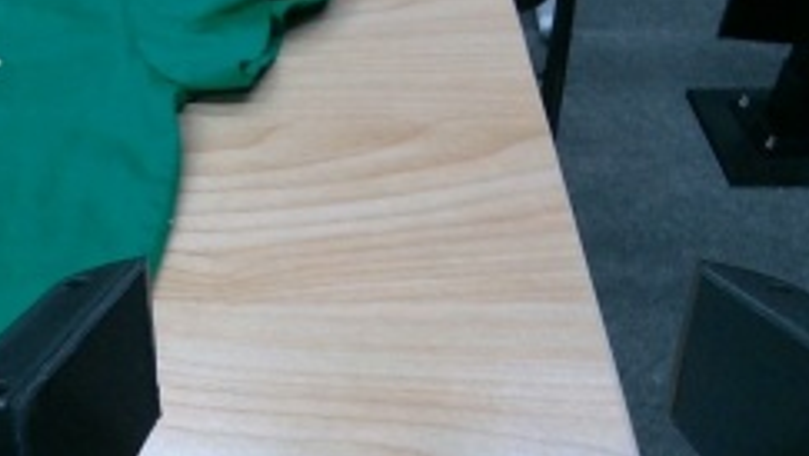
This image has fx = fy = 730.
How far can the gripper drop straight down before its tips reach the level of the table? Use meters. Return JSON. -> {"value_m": 0.056}
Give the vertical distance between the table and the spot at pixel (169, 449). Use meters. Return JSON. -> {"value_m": 0.000}
